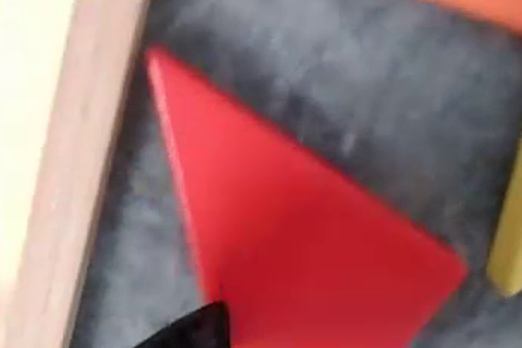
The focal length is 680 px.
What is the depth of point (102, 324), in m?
0.140
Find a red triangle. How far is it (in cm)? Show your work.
Location: (329, 282)
Edge pixels: (203, 284), (423, 234)
Span in pixels = √((423 - 203)² + (284 - 234)²) = 226 px
Real span ≈ 4.2 cm
Distance from the camera = focal length × real span / span in pixels = 680 × 4.2 / 226 = 12.6 cm
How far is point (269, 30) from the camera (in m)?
0.121
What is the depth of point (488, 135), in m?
0.127
